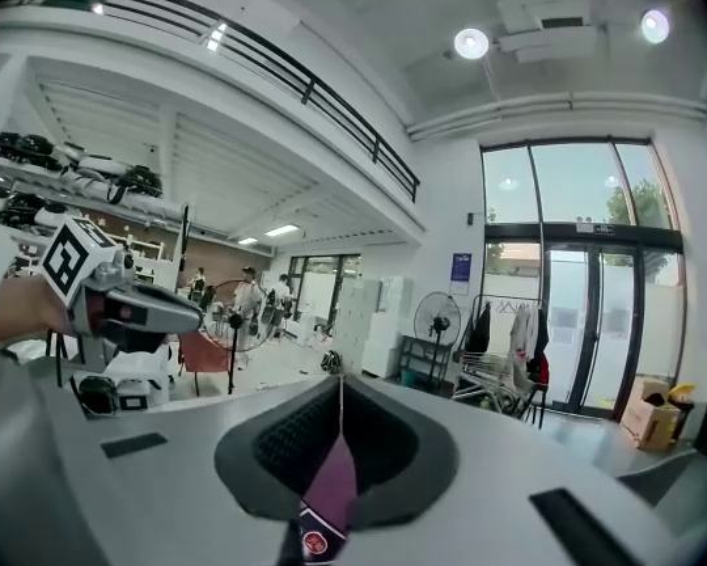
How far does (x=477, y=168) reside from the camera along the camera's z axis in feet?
9.983

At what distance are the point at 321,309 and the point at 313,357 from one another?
137.3 cm

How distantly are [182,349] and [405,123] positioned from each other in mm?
5422

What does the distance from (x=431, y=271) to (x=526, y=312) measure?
159.2cm

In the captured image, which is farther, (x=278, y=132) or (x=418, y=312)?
(x=418, y=312)

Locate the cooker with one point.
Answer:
(329, 482)

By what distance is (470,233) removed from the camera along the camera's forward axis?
2978mm

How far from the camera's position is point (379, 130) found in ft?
9.745

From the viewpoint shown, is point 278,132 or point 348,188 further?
point 348,188

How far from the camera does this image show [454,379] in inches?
107.96

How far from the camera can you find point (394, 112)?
325.6 centimetres

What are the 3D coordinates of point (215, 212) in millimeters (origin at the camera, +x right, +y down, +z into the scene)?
(-3121, -1598, 3793)

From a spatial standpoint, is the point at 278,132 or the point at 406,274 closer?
the point at 278,132

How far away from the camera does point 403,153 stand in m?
3.556

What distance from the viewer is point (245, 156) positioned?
1.989 metres

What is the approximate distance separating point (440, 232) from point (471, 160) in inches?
63.01

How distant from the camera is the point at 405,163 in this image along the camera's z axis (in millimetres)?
3251

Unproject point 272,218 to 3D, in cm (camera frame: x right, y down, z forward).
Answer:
(-153.2, -124.4, 352.0)
